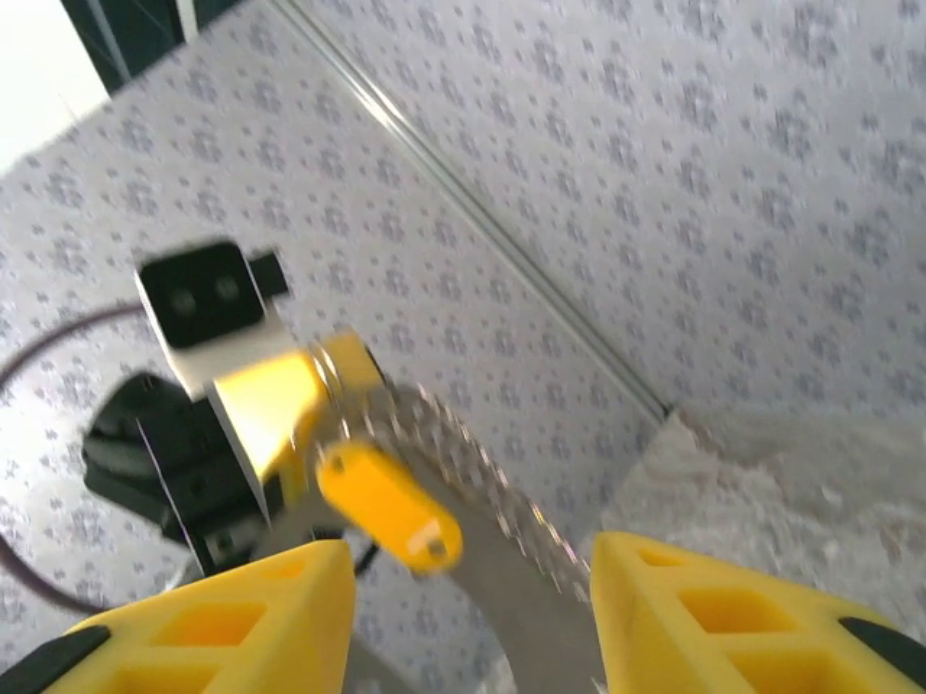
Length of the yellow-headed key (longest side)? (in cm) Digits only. 5.0
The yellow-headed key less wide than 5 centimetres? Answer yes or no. yes
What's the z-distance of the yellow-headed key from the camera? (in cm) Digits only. 16.5
